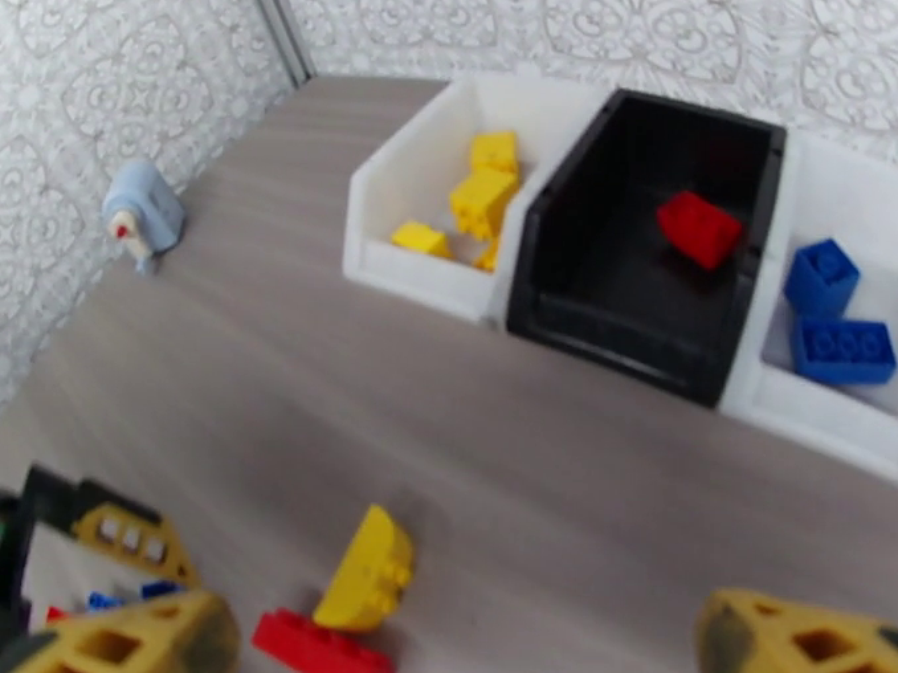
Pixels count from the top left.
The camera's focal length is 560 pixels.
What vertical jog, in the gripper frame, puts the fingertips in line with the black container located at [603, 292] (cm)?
Down by 3.1 cm.

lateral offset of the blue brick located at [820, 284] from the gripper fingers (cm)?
Right by 18.5 cm.

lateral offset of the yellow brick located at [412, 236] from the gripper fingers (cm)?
Left by 4.0 cm.

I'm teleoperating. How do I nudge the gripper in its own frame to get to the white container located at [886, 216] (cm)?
Right by 26.5 cm, up by 4.3 cm, forward by 21.9 cm.

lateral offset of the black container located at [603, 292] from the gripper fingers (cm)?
Right by 7.8 cm.

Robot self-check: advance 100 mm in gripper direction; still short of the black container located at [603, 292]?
Yes.

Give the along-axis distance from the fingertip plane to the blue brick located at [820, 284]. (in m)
0.181 m.

